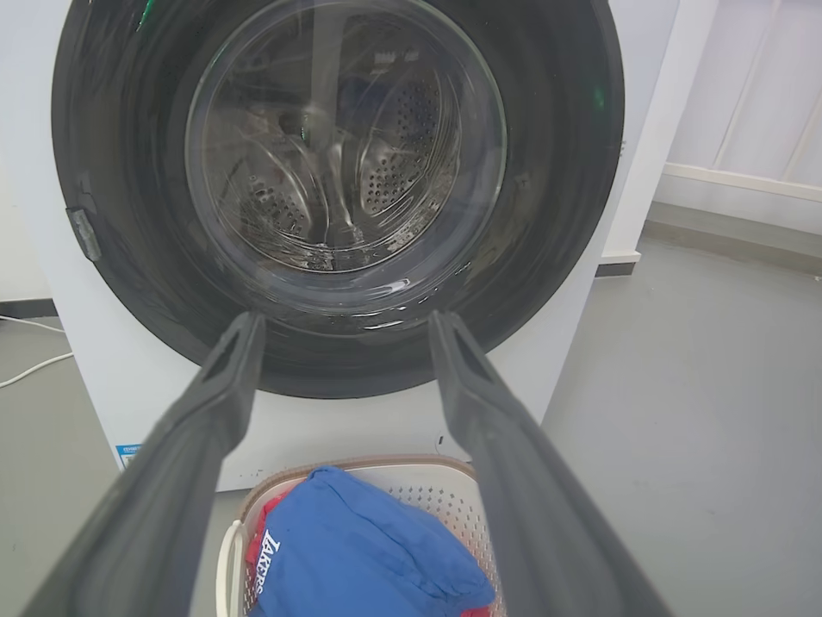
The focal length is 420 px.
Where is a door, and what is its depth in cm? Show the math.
Position in the image: (553, 172)
Endpoints: (65, 199), (607, 199)
Size in pixels = 607 - 65 = 542 px
Physical size ≈ 48.3 cm
Depth = focal length × physical size / size in pixels = 420 × 48.3 / 542 = 37.4 cm
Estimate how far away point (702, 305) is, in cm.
112.2
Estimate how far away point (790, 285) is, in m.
1.206
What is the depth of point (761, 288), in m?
1.199
